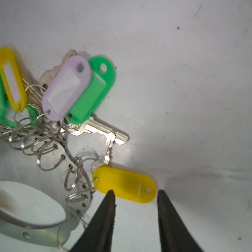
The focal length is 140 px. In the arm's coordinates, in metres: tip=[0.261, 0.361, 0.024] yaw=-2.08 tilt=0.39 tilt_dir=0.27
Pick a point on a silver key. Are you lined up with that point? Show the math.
Silver key: at (104, 130)
Going straight down, the gripper lands at: (136, 190)
Offset right in the picture ≈ -0.024 m
Offset up in the picture ≈ 0.041 m
Picture right, in the arm's axes = (cos(yaw), sin(yaw)) = (cos(-2.08), sin(-2.08)) = (-0.487, -0.873)
Picture up, in the arm's axes = (-sin(yaw), cos(yaw)) = (0.873, -0.487)
Move = offset right × picture right + offset up × picture up = -0.024 × (-0.487, -0.873) + 0.041 × (0.873, -0.487) = (0.047, 0.001) m
Goal = tip + move = (0.261, 0.361) + (0.047, 0.001) = (0.308, 0.362) m
Length of the move = √(0.047² + 0.001²) = 0.047 m
Lined up (within 0.02 m)? 0.047 ≥ 0.02, so no
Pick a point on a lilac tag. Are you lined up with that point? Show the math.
Lilac tag: at (66, 87)
Going straight down, the gripper lands at: (136, 190)
Offset right in the picture ≈ -0.048 m
Offset up in the picture ≈ 0.069 m
Picture right, in the arm's axes = (cos(yaw), sin(yaw)) = (cos(-2.08), sin(-2.08)) = (-0.487, -0.873)
Picture up, in the arm's axes = (-sin(yaw), cos(yaw)) = (0.873, -0.487)
Move = offset right × picture right + offset up × picture up = -0.048 × (-0.487, -0.873) + 0.069 × (0.873, -0.487) = (0.084, 0.008) m
Goal = tip + move = (0.261, 0.361) + (0.084, 0.008) = (0.345, 0.369) m
Length of the move = √(0.084² + 0.008²) = 0.084 m
Lined up (within 0.02 m)? 0.084 ≥ 0.02, so no
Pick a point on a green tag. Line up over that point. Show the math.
Green tag: at (93, 93)
Going straight down, the gripper lands at: (136, 190)
Offset right in the picture ≈ -0.028 m
Offset up in the picture ≈ 0.065 m
Picture right, in the arm's axes = (cos(yaw), sin(yaw)) = (cos(-2.08), sin(-2.08)) = (-0.487, -0.873)
Picture up, in the arm's axes = (-sin(yaw), cos(yaw)) = (0.873, -0.487)
Move = offset right × picture right + offset up × picture up = -0.028 × (-0.487, -0.873) + 0.065 × (0.873, -0.487) = (0.070, -0.007) m
Goal = tip + move = (0.261, 0.361) + (0.070, -0.007) = (0.331, 0.354) m
Length of the move = √(0.070² + (-0.007)²) = 0.070 m
Lined up before moving (within 0.02 m)? 0.070 ≥ 0.02, so no
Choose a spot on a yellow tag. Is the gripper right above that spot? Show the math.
Yellow tag: at (11, 78)
Going straight down, the gripper lands at: (136, 190)
Offset right in the picture ≈ -0.097 m
Offset up in the picture ≈ 0.076 m
Picture right, in the arm's axes = (cos(yaw), sin(yaw)) = (cos(-2.08), sin(-2.08)) = (-0.487, -0.873)
Picture up, in the arm's axes = (-sin(yaw), cos(yaw)) = (0.873, -0.487)
Move = offset right × picture right + offset up × picture up = -0.097 × (-0.487, -0.873) + 0.076 × (0.873, -0.487) = (0.114, 0.048) m
Goal = tip + move = (0.261, 0.361) + (0.114, 0.048) = (0.375, 0.409) m
Length of the move = √(0.114² + 0.048²) = 0.124 m
Lined up (within 0.02 m)? 0.124 ≥ 0.02, so no
